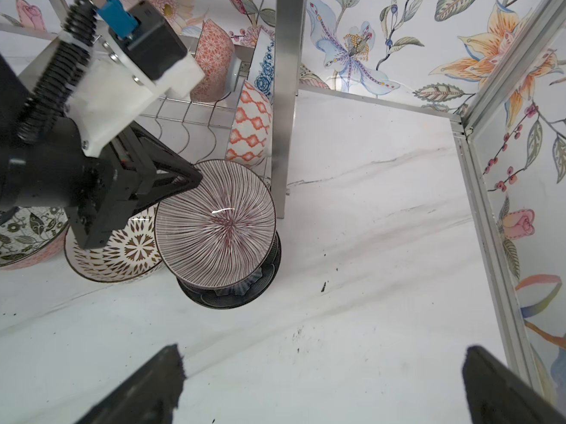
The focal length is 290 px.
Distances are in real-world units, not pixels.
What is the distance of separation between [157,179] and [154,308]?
16.2cm

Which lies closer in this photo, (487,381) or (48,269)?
(487,381)

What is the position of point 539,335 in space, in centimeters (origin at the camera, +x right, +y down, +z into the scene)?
(36.8, 16.6, 37.4)

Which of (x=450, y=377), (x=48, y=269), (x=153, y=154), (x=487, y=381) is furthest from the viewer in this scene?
(x=48, y=269)

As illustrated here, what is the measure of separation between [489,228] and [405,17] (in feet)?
1.26

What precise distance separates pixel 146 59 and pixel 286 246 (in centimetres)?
27.0

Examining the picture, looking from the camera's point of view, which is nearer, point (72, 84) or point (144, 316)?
point (72, 84)

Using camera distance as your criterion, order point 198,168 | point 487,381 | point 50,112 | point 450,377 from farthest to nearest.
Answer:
point 450,377, point 198,168, point 50,112, point 487,381

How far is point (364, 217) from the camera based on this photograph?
430 millimetres

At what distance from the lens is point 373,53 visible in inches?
21.29

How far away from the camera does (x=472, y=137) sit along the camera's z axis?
0.57m

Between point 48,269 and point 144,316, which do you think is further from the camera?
point 48,269

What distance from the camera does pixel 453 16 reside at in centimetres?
45.1

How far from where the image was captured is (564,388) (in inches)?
13.15

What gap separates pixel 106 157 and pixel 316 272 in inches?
10.55

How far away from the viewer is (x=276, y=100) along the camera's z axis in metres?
0.26

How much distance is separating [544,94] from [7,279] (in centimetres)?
77.9

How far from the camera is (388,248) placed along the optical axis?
15.96 inches

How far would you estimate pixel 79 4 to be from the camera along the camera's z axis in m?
0.17

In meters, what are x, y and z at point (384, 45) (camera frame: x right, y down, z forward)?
(0.198, -0.305, 0.524)

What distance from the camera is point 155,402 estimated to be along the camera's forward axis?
0.09 meters

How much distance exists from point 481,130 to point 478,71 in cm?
11.6

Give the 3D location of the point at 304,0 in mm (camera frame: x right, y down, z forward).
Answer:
(16, -139, 194)
